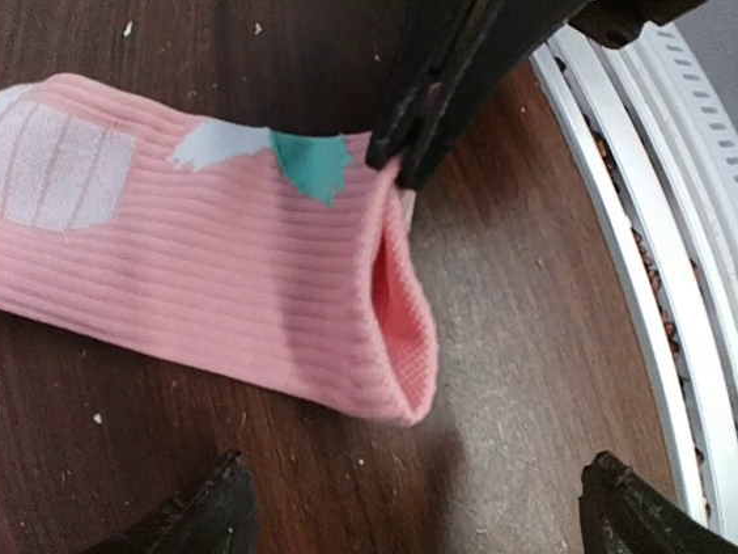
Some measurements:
Forward gap along the gripper's axis between gripper tips and the pink sock at (236, 252)? Answer in a sentence.
The forward distance from the fingertips along the approach axis to the pink sock at (236, 252) is 0.052 meters.

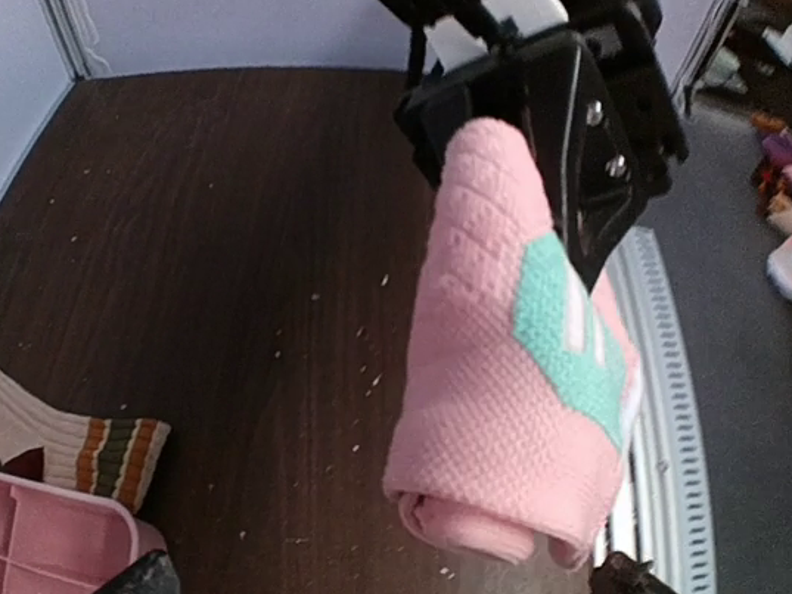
Forward gap along the gripper's axis between gripper tips and the sock at (98, 456)? Answer in a sentence.
The forward distance from the fingertips along the approach axis to the sock at (98, 456) is 0.228 meters.

